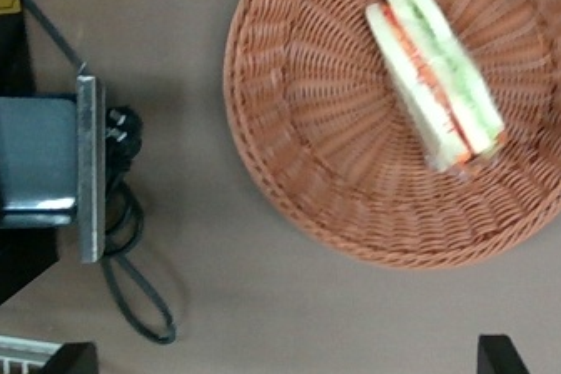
Of the two sideways gaps around the sandwich, is the gap to the left border the smaller one?
[A] no
[B] yes
A

Gust hitting the sandwich on its outward-facing side: would it move left or right in the photo?
[A] right
[B] left
B

